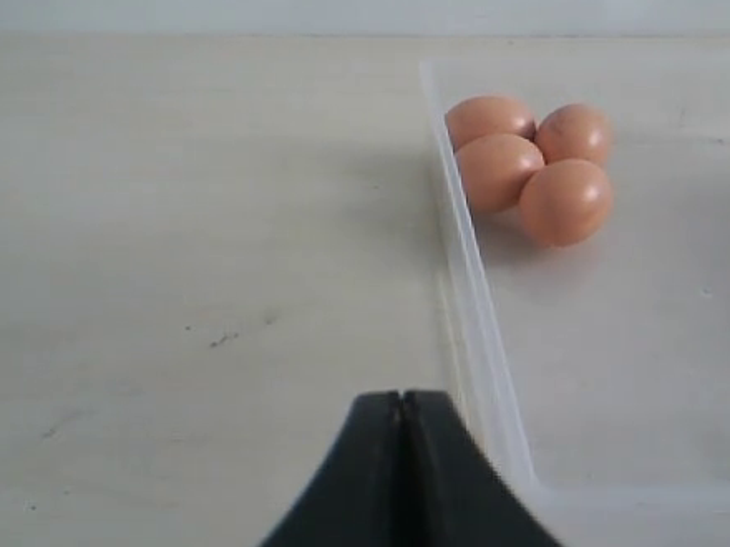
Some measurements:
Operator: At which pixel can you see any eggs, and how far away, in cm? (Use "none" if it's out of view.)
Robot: <528, 174>, 40.6 cm
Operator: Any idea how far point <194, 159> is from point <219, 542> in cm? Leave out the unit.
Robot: 25.2
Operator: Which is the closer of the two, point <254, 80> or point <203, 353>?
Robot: point <203, 353>
